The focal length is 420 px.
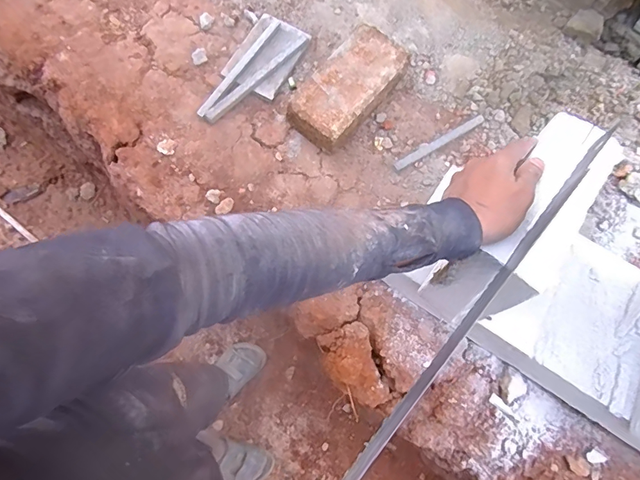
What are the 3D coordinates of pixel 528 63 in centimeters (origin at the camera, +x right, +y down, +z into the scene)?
(36.9, -31.2, 75.0)

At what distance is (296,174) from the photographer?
2.309ft

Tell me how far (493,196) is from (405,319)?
1.018ft

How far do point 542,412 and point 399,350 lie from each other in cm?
23.2

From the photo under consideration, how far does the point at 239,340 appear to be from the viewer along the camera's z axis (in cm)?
130.4

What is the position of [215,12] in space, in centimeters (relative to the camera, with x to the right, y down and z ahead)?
(-19.2, -41.8, 77.7)

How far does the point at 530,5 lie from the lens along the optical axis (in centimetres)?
78.4

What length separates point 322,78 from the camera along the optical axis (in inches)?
26.60

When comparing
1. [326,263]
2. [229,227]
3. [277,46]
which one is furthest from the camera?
[277,46]

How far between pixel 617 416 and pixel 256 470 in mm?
977

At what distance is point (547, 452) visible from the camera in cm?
62.2

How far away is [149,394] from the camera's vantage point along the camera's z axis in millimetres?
566

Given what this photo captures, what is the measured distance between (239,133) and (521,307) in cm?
50.7

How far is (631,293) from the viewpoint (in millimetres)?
584

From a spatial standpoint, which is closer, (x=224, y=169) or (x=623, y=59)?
(x=224, y=169)

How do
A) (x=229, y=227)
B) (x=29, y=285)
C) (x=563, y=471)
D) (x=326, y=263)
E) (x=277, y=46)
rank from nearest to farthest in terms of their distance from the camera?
(x=29, y=285) < (x=229, y=227) < (x=326, y=263) < (x=563, y=471) < (x=277, y=46)

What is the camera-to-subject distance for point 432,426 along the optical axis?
66.9 centimetres

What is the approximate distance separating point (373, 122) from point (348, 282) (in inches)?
18.34

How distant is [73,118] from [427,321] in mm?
672

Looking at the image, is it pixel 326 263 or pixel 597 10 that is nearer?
pixel 326 263

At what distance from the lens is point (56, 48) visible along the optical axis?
738 mm

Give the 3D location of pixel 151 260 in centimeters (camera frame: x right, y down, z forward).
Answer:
(-9.6, 1.1, 24.0)

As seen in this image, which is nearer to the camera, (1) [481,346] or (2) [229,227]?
(2) [229,227]
